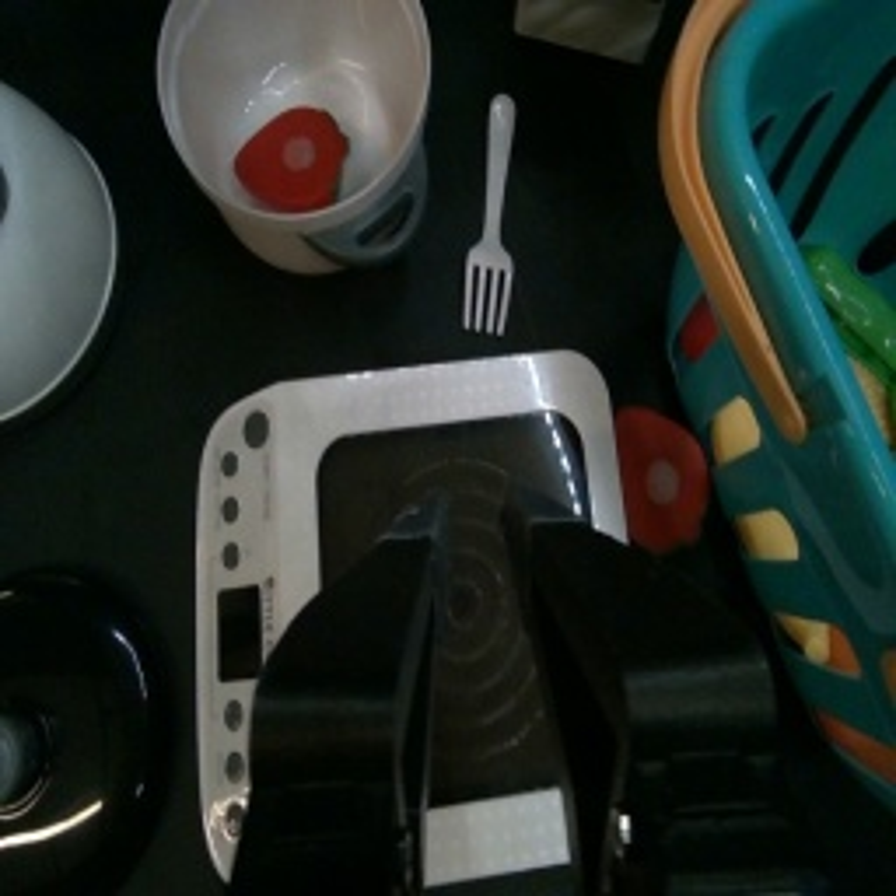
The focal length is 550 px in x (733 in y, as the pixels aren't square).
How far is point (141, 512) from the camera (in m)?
0.248
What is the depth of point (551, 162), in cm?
29.7
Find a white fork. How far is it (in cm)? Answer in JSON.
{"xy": [495, 211], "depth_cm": 28.8}
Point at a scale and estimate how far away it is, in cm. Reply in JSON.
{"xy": [351, 439], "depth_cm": 23.9}
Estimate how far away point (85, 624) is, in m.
0.220
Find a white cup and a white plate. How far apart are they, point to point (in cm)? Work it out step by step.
White cup: at (218, 71), depth ≈ 26.5 cm
White plate: at (29, 267), depth ≈ 23.1 cm
Offset in the image plane ≈ 10.4 cm
Depth offset = 26.5 − 23.1 = 3.4 cm
Total distance = √(offset in the image plane² + depth offset²) = √(10.4² + 3.4²) = 10.9 cm
